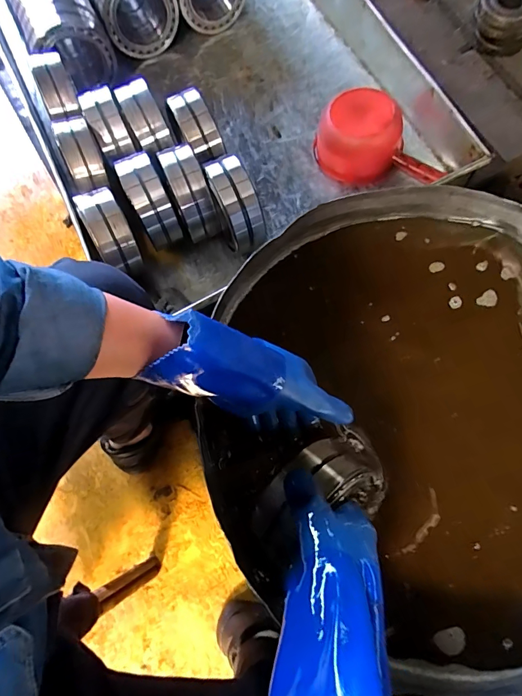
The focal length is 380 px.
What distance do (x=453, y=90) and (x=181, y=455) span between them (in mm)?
916

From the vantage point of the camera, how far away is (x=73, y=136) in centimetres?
62.8

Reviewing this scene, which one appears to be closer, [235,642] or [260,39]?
[235,642]

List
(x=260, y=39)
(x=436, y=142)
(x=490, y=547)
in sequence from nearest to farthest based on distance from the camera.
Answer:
(x=490, y=547)
(x=436, y=142)
(x=260, y=39)

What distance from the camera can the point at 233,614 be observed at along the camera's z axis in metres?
0.654

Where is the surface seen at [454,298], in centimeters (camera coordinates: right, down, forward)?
(26.1, -6.6, 51.9)

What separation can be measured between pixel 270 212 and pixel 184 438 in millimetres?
471

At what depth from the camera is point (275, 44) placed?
82.1cm

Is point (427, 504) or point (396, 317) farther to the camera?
point (396, 317)

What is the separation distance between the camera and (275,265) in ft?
1.739

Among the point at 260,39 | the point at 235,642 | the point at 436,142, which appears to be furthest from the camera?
the point at 260,39

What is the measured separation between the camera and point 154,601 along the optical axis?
0.696 meters

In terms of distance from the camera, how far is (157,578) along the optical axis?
2.306 ft

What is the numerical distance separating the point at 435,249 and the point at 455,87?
1.613ft

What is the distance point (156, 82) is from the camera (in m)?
0.830

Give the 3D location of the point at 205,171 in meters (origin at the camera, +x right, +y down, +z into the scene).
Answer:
(-0.088, -0.280, 0.610)

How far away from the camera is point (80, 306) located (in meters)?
0.295

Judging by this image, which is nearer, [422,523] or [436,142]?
[422,523]

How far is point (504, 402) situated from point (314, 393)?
274 millimetres

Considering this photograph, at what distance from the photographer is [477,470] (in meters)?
0.460

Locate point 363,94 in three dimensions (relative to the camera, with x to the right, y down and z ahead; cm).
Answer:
(17.9, -44.3, 67.2)

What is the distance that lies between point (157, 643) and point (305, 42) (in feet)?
3.965

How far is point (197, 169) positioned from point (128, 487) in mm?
590
